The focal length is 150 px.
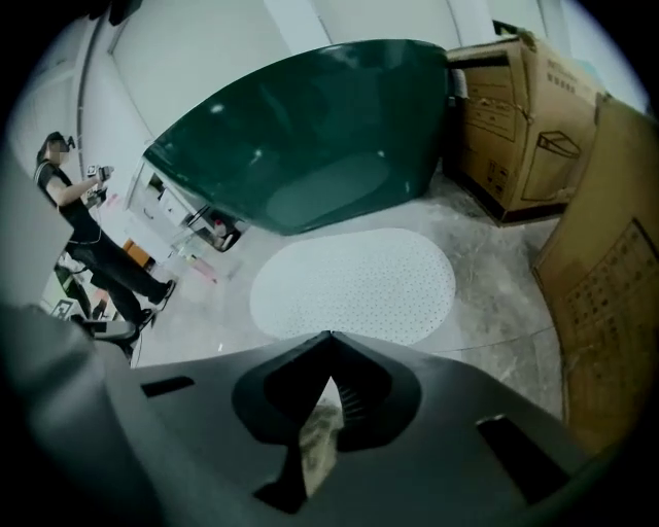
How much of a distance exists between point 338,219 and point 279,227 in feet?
0.813

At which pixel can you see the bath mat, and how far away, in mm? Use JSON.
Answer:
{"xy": [355, 284], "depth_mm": 446}

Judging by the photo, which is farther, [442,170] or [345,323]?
[442,170]

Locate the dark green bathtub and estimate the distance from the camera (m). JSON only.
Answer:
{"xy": [309, 144], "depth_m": 0.368}

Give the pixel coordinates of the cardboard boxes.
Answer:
(514, 114)

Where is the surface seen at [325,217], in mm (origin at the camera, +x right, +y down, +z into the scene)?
(-24, -156, 607)

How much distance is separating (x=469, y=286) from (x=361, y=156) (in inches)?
18.40

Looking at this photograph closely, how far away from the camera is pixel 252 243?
79.3cm

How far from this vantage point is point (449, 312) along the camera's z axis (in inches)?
12.17

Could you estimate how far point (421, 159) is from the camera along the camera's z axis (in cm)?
43.0

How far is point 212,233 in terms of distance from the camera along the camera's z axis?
0.831 meters

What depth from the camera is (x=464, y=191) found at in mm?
526

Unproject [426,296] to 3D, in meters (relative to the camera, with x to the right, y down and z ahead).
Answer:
(0.240, 0.102, 0.353)

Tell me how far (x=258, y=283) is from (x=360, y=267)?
0.407 meters

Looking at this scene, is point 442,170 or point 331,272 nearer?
point 331,272

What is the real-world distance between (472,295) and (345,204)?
490 mm

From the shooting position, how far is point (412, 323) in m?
0.329

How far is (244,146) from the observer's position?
0.339 metres

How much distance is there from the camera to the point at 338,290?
0.454 metres

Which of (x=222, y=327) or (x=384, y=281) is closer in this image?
(x=384, y=281)
